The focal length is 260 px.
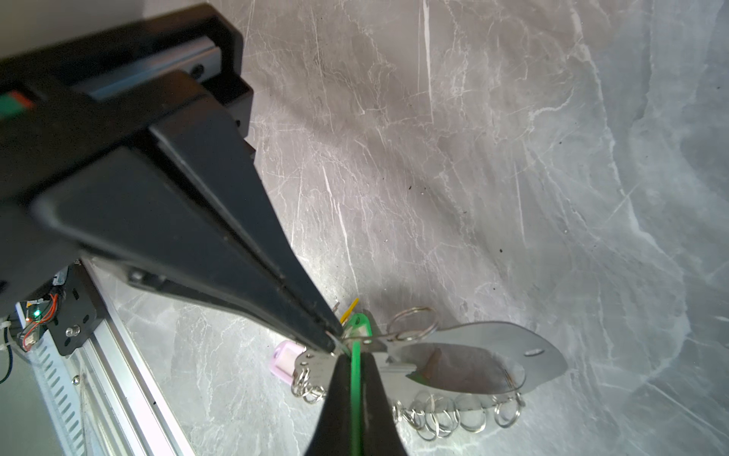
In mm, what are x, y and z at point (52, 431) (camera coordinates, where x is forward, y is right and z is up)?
(295, -350, -229)

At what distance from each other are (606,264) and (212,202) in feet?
0.865

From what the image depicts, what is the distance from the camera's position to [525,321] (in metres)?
0.201

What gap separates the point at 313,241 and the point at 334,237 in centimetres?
2.1

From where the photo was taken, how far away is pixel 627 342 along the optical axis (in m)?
0.184

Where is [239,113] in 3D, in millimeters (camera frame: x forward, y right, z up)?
(105, -48, 41)

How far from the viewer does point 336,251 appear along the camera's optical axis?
0.247m

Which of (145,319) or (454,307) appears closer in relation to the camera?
(454,307)

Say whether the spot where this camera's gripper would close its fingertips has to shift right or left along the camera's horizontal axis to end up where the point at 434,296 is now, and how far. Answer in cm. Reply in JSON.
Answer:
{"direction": "right", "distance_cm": 6.9}

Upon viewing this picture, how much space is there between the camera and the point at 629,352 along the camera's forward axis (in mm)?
183

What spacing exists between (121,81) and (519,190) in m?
0.250

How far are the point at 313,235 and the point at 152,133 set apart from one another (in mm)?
196

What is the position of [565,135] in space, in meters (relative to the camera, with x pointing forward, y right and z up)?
(0.214, 0.176, 0.067)

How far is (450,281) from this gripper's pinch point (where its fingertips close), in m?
0.149

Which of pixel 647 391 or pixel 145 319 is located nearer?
pixel 647 391

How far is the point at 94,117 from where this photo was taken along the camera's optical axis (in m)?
0.056

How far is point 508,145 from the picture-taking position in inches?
8.81

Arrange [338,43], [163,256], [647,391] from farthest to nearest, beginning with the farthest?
[338,43] → [647,391] → [163,256]

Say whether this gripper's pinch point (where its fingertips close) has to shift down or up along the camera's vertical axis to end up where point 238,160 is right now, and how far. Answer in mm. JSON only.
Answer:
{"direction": "up", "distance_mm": 66}

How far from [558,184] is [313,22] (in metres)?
0.298

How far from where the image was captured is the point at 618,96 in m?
0.209

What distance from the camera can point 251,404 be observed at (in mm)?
244

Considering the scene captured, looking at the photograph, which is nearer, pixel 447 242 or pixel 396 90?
pixel 447 242

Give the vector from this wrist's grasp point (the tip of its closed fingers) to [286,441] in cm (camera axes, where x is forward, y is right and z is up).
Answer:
(13.6, -6.1, -13.6)

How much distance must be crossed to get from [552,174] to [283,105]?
27.0 centimetres

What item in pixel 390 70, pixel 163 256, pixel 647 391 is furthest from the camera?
pixel 390 70

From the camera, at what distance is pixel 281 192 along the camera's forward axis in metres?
0.271
